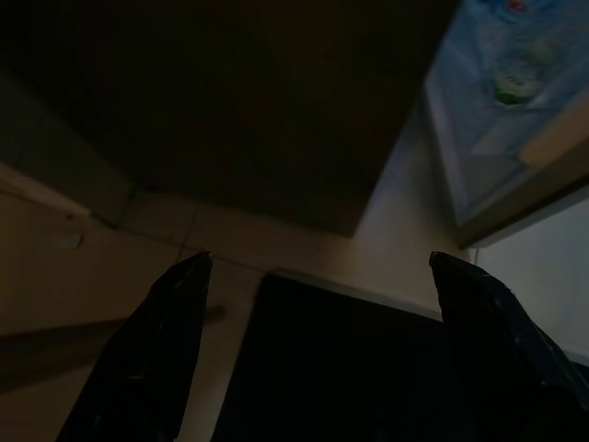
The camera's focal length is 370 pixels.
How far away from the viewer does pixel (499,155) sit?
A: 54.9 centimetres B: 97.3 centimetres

A

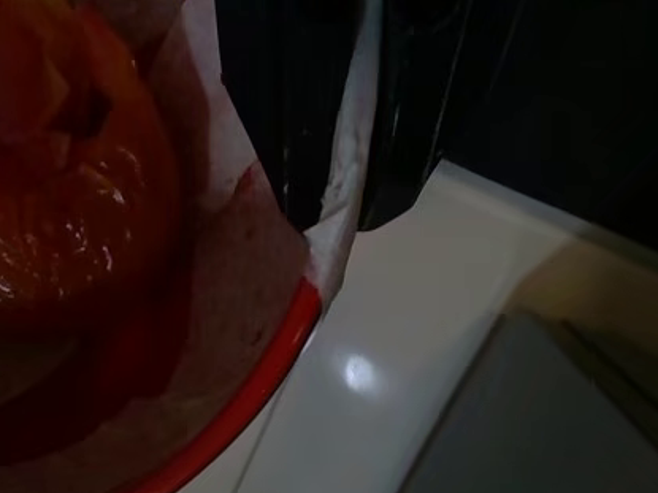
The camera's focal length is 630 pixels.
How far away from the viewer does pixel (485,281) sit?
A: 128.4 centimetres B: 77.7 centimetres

B

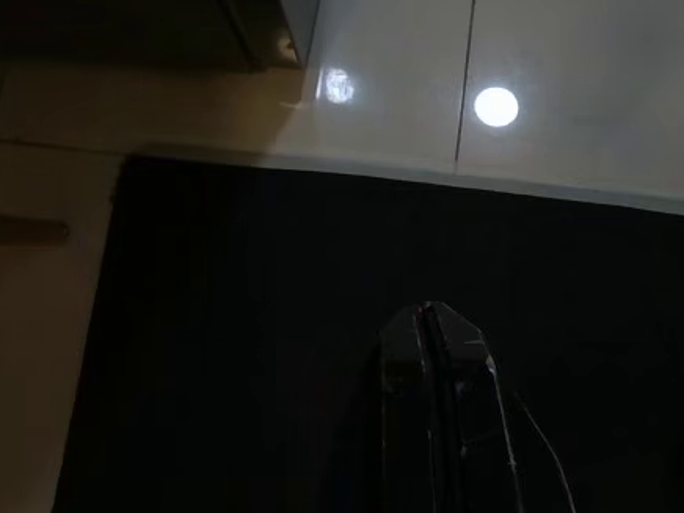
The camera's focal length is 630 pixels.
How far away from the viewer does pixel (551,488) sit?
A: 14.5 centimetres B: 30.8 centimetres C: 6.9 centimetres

C

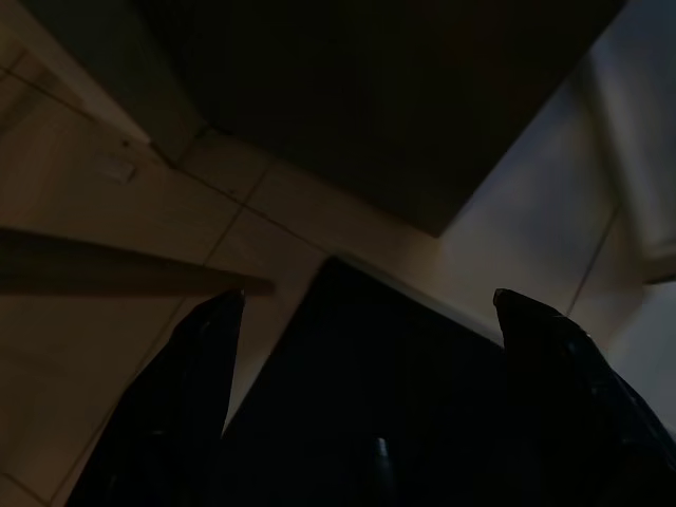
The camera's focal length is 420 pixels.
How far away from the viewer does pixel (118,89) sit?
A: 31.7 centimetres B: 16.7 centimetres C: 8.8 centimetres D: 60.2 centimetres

D

